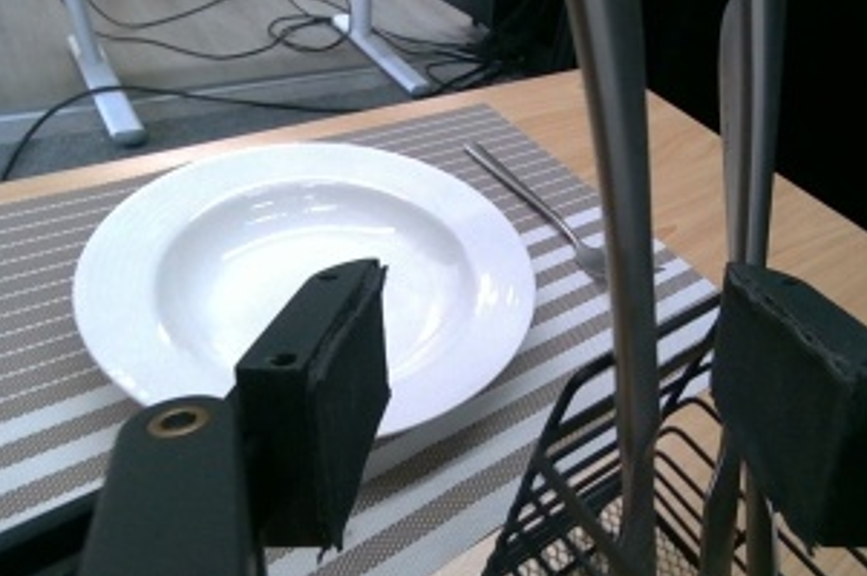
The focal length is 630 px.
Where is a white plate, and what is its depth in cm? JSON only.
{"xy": [205, 252], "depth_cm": 32.0}
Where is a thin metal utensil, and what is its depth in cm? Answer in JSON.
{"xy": [591, 254], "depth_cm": 40.0}
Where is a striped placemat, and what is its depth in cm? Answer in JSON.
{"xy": [15, 410], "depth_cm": 26.0}
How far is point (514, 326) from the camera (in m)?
0.299
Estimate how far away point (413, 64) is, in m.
1.930
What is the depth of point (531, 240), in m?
0.402
